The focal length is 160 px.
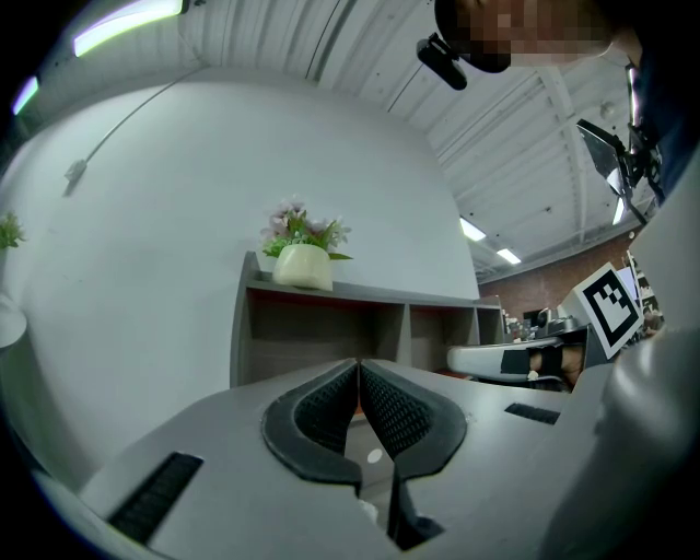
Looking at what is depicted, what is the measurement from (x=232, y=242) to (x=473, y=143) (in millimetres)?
2241

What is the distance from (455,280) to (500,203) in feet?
8.244

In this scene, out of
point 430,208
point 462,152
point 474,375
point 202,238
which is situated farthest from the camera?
point 462,152

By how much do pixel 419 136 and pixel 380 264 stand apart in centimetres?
143.7

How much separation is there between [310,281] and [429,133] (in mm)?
1919

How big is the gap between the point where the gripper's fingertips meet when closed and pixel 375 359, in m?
0.339

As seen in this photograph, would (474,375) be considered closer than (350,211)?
Yes

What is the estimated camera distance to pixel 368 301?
0.305 metres

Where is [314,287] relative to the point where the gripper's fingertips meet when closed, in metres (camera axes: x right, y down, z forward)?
(-0.073, -0.040, 0.155)

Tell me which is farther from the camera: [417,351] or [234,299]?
[417,351]

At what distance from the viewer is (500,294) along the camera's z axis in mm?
3974

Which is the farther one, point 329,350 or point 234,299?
point 329,350

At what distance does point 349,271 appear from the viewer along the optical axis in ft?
1.507

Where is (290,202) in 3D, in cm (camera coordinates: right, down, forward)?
(-12.0, -14.4, 28.3)

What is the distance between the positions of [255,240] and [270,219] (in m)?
0.097

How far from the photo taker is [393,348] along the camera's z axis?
35.1cm

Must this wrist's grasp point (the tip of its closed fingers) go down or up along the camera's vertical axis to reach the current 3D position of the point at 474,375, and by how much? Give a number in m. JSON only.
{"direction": "down", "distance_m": 0.031}

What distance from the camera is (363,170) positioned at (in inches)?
24.37

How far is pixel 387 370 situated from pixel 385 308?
30.6 cm

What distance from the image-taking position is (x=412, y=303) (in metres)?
0.349

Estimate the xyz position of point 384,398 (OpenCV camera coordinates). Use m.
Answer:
(0.017, 0.066, 0.078)

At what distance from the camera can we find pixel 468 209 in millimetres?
2186

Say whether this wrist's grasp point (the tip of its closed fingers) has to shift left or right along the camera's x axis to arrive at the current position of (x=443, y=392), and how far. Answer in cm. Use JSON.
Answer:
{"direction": "right", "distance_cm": 2.9}

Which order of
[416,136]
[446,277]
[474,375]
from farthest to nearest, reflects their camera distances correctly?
1. [416,136]
2. [446,277]
3. [474,375]

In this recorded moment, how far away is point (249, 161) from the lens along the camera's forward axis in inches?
16.35

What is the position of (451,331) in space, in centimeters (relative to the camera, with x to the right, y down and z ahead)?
(34.4, 18.8, 52.2)

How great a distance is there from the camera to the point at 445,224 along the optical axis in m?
0.777
